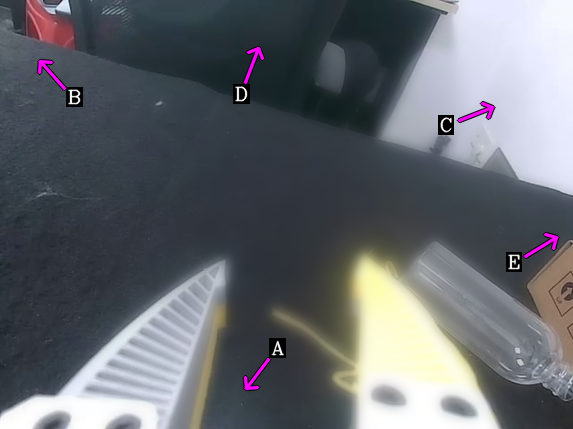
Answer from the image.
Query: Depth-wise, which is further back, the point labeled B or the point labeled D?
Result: point labeled D
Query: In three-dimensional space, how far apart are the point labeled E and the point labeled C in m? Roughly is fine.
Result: 1.22
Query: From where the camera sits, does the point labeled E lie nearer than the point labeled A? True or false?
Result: false
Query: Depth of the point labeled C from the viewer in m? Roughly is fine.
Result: 1.43
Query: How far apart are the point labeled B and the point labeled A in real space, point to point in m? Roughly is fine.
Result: 0.35
